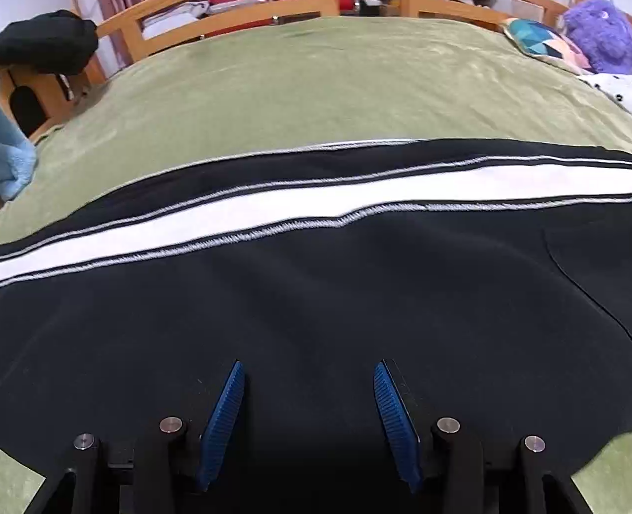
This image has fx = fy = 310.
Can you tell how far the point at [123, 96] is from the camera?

610 mm

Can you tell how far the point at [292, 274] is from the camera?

171 mm

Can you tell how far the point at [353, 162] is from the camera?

222 mm

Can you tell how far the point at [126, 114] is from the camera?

493 mm

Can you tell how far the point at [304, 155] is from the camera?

237 mm

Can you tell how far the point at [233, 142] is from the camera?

320 mm

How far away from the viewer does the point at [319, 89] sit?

392 mm

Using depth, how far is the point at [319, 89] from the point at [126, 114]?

407 mm

